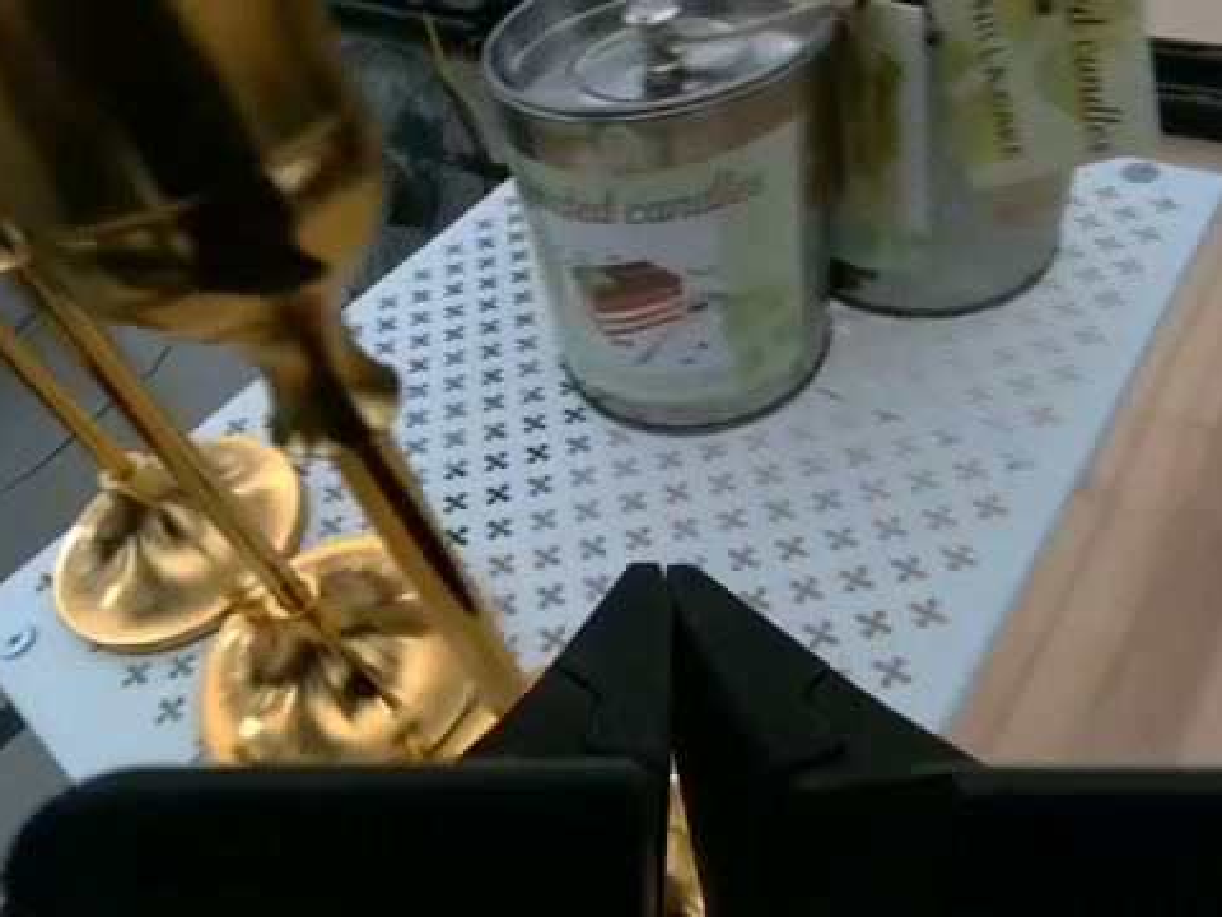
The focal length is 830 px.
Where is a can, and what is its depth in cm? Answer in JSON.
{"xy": [655, 92], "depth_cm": 16.4}
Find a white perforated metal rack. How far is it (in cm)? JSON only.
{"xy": [866, 510], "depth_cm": 19.0}
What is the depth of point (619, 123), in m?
0.154
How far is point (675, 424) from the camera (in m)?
0.214
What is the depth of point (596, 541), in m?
0.198
